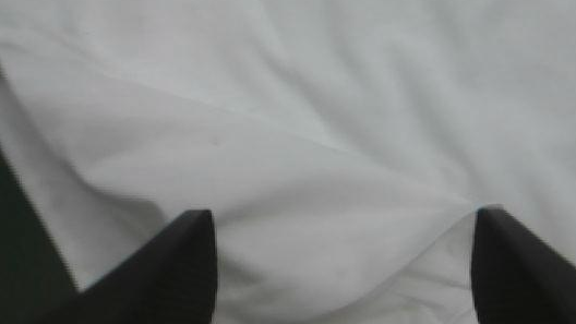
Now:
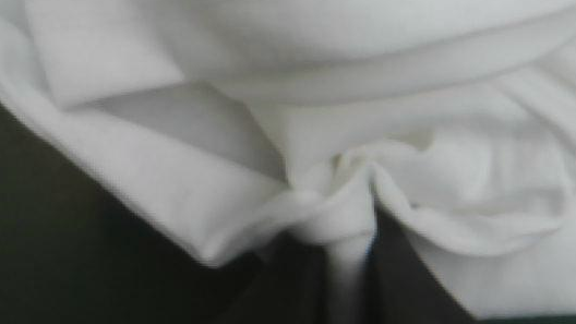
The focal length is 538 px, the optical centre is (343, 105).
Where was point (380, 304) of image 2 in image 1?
on the gripper
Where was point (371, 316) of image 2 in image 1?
on the gripper
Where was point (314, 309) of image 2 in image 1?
on the gripper
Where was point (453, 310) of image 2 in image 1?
on the gripper
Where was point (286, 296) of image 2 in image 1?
on the gripper
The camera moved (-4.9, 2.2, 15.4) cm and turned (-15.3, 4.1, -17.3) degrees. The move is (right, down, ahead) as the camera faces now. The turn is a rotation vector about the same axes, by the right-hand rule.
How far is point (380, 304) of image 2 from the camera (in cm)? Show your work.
Same point in image 1: it moves with the camera, so can't triangulate
Depth ≈ 8.1 cm
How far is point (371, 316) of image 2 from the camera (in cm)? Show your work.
Same point in image 1: it moves with the camera, so can't triangulate
Depth ≈ 9.2 cm
